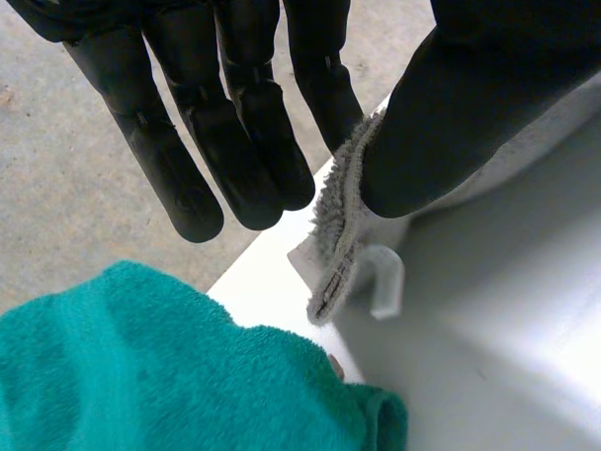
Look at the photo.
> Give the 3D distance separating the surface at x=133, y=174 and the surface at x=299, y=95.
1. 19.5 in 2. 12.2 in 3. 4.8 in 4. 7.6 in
2
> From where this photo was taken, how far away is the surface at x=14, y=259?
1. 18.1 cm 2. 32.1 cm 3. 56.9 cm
3
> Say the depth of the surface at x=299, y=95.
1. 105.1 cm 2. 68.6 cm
2
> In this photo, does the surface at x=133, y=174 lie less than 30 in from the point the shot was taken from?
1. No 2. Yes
2
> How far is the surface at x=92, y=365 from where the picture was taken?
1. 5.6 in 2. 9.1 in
2
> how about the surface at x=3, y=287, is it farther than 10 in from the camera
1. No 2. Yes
2
